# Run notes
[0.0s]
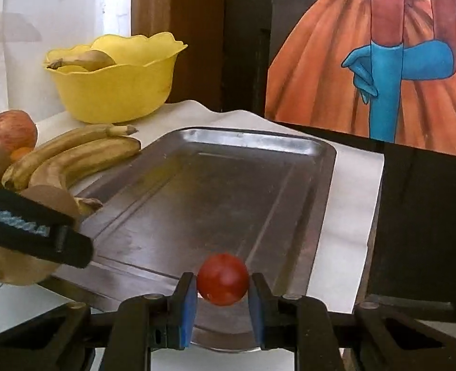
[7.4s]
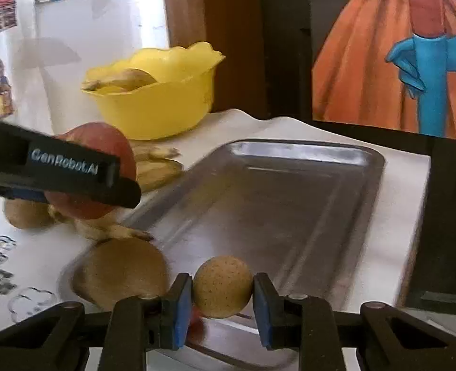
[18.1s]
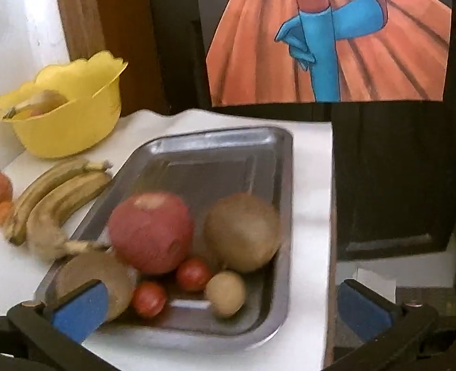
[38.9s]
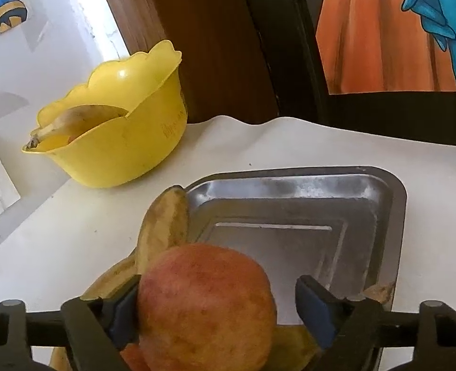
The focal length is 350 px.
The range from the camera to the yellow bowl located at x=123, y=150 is 13.7 inches.
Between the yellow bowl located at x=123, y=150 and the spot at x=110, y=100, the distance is 6.3 inches.
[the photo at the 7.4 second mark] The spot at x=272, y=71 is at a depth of 29.7 inches.
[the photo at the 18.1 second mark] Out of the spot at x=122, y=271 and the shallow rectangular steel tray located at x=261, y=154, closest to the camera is the spot at x=122, y=271.
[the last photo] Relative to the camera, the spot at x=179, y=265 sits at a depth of 4.7 inches.
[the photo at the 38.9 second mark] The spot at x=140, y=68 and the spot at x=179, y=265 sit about 15.6 inches from each other.
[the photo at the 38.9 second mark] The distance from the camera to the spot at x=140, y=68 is 17.9 inches.
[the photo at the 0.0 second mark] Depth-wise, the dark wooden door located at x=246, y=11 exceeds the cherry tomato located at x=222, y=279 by 22.3 inches.
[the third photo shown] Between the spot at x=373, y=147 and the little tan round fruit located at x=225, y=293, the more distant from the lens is the spot at x=373, y=147.
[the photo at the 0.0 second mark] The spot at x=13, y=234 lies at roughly 3.9 inches from the camera.
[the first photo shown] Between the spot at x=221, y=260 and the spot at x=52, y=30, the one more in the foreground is the spot at x=221, y=260.
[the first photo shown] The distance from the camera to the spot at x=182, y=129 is 17.2 inches.
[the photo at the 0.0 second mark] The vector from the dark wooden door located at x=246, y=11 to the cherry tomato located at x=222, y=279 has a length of 27.4 inches.
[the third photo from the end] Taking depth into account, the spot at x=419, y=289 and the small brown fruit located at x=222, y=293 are 38.2 inches apart.
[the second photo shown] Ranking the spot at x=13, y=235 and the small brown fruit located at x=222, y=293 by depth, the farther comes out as the spot at x=13, y=235.
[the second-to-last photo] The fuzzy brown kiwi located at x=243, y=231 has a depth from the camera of 9.8 inches.
